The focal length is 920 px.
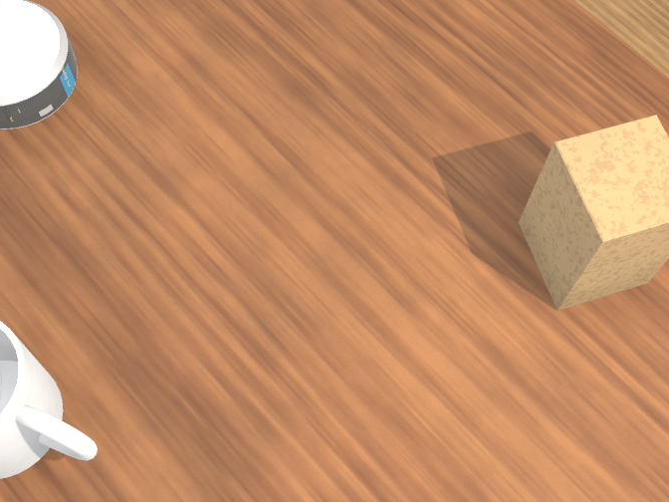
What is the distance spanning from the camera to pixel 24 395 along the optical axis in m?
0.46

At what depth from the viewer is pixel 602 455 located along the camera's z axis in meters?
0.52

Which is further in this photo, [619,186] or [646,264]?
[646,264]

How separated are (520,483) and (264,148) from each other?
0.872 ft

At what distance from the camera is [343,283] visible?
0.57 metres

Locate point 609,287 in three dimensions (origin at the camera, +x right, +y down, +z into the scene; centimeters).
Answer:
(16.7, 2.2, 55.0)

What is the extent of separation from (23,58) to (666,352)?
0.44 meters

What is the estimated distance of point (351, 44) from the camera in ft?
2.11

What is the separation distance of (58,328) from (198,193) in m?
0.12

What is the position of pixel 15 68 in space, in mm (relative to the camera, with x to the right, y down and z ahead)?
(-201, -115, 586)

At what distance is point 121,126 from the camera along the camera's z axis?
2.002 feet

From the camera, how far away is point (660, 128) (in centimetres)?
50.0

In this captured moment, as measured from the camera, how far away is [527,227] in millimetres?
572

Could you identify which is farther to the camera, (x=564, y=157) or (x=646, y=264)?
(x=646, y=264)

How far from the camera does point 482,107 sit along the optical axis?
0.62 meters

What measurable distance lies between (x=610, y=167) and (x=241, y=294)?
0.23 metres
